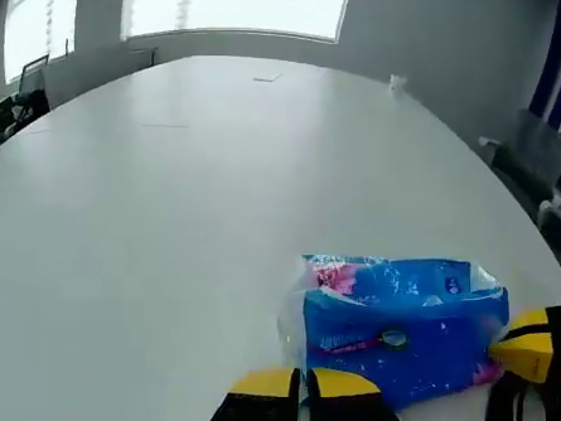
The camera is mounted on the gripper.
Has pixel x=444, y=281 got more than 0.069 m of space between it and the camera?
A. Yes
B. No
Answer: A.
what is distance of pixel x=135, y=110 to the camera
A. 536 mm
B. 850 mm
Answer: A.
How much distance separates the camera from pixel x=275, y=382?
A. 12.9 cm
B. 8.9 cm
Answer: B.
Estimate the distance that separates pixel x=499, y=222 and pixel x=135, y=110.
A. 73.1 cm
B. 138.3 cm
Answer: A.
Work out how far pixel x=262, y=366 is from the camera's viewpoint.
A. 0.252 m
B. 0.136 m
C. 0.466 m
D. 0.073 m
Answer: B.
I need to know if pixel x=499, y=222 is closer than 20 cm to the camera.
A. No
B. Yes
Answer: A.
